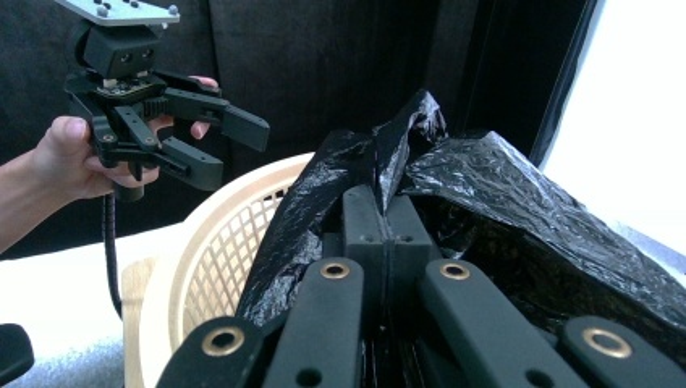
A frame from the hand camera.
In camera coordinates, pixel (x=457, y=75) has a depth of 1.54 meters.
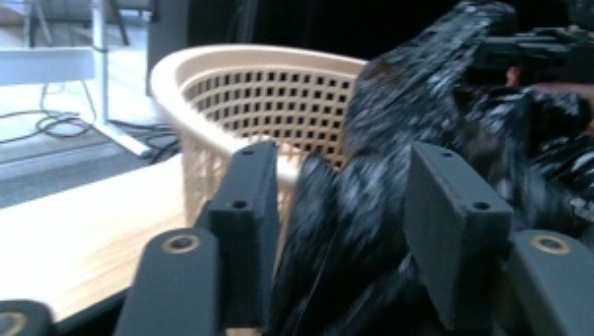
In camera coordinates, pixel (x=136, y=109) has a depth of 2.46 meters.
